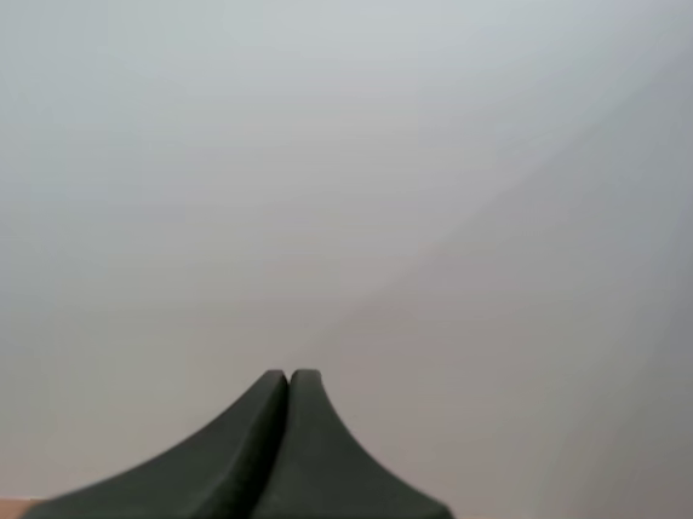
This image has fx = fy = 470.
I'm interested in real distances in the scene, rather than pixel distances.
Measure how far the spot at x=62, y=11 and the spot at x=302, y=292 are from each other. Around 42.1 centimeters
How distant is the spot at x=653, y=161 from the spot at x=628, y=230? Around 7.4 centimeters
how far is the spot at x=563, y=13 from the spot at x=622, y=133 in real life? Around 13.4 centimeters
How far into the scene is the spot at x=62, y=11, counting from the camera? Around 53.0 centimeters
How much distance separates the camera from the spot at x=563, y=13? Around 46.4 centimeters
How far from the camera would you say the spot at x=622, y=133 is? Around 47.9 centimeters
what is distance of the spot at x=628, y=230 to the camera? Around 49.8 centimeters
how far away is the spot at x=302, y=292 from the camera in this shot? Around 56.5 centimeters
